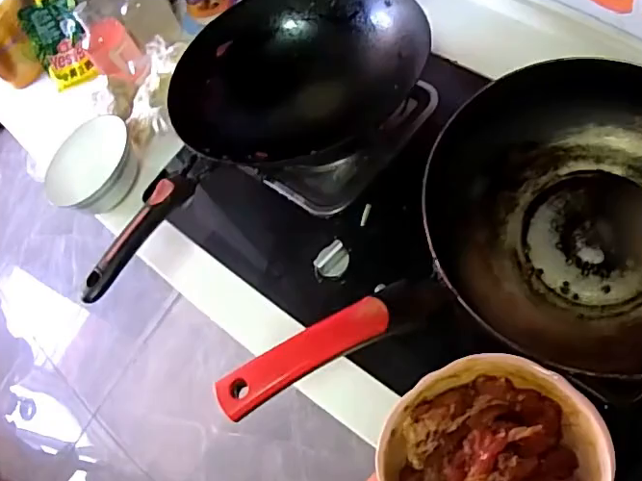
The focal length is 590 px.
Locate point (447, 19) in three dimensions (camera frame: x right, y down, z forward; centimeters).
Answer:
(17.1, -33.9, 83.8)

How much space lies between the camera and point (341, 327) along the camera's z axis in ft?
1.44

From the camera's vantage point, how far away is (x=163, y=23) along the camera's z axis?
939mm

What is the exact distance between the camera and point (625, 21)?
0.67 m

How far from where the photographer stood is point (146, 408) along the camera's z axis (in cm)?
160.8

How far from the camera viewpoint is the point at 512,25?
78.3cm

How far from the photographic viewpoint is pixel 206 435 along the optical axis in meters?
1.49

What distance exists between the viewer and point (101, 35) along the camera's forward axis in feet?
2.94

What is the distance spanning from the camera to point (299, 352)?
0.44 metres

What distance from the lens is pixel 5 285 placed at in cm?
355.6
